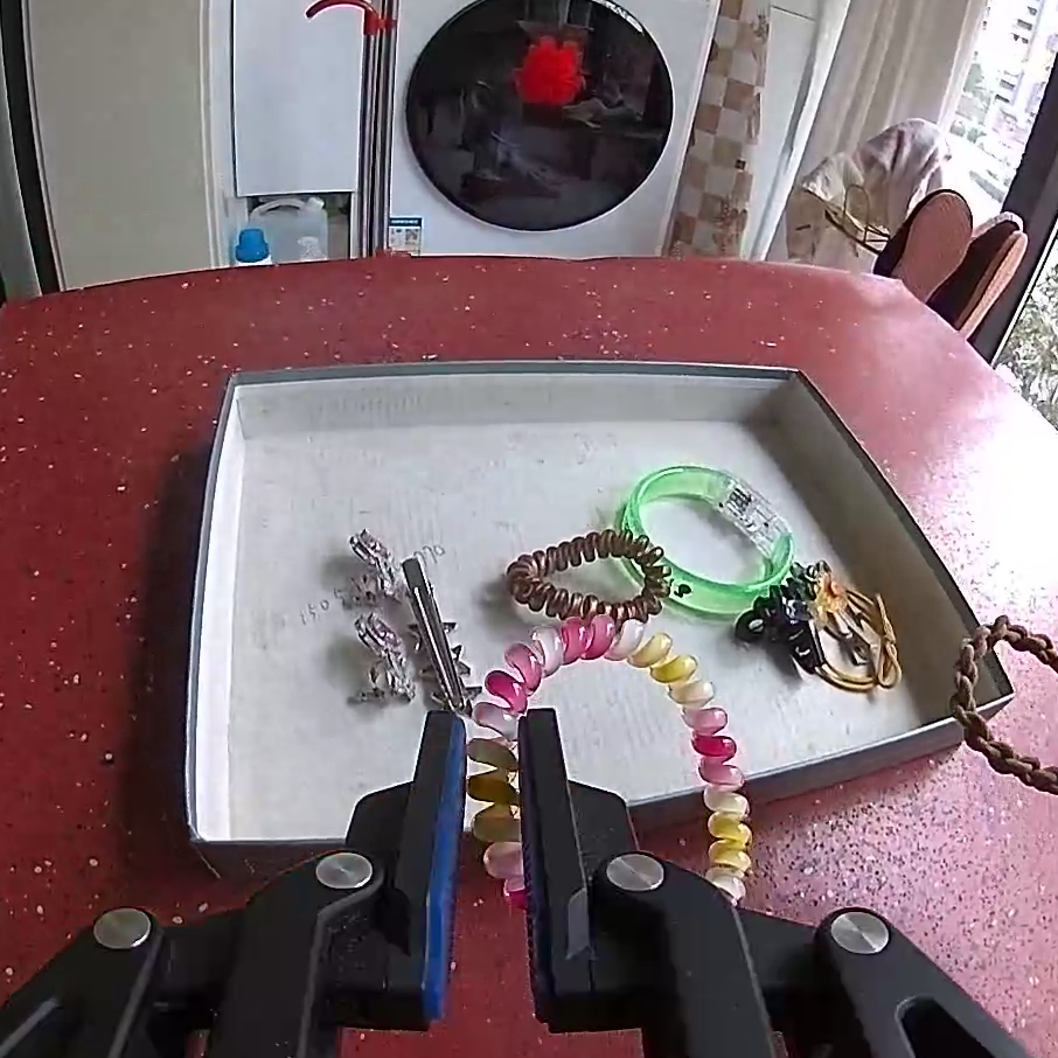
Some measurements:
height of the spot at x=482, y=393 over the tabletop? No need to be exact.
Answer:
21 millimetres
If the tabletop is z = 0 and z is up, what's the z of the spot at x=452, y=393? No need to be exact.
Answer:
22 millimetres
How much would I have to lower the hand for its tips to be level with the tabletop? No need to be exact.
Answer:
98 millimetres
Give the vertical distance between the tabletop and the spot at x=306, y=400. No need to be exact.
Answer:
22 millimetres
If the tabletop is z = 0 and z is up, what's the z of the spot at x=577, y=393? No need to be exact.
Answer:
19 millimetres
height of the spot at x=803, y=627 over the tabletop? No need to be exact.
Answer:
16 millimetres
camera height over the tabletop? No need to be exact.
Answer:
217 millimetres
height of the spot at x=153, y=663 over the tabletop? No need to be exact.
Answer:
0 millimetres
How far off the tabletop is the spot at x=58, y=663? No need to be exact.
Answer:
0 millimetres
